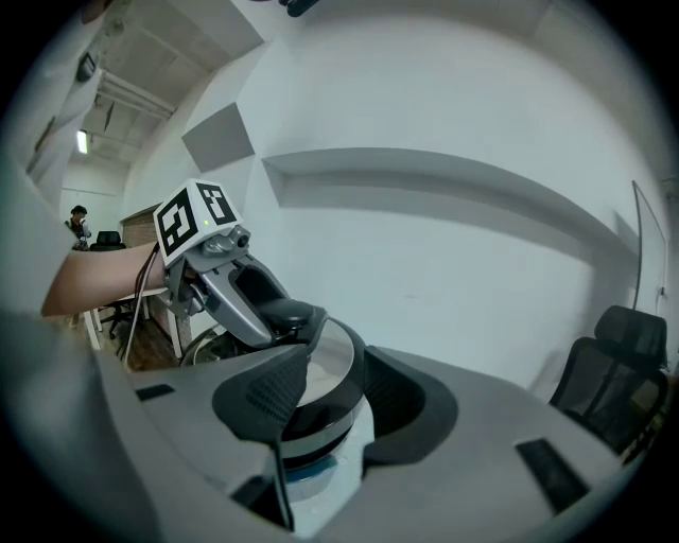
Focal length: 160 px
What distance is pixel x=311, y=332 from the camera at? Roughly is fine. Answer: about 157 millimeters
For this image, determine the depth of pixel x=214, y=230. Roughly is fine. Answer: about 128 millimeters
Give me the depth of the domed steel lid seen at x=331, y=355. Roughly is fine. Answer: about 163 millimeters
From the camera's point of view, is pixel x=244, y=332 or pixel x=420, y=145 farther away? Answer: pixel x=420, y=145
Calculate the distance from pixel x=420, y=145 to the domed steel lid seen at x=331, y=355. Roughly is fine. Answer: about 531 millimeters
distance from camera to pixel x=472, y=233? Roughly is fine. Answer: about 466 millimeters
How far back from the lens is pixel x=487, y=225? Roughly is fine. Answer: about 448 millimeters
